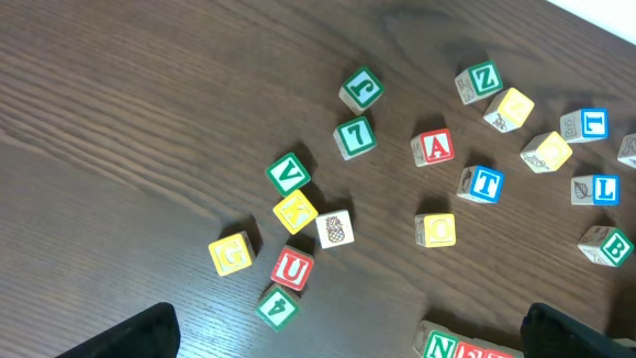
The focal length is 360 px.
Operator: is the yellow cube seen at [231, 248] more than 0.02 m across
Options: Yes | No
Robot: Yes
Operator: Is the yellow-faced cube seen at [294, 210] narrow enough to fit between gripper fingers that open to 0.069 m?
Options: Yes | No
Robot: Yes
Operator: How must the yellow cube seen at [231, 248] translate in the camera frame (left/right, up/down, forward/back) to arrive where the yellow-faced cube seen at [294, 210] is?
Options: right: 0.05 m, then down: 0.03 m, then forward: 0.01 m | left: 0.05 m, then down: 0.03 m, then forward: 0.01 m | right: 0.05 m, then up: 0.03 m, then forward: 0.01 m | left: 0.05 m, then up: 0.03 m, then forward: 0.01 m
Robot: right: 0.05 m, then up: 0.03 m, then forward: 0.01 m
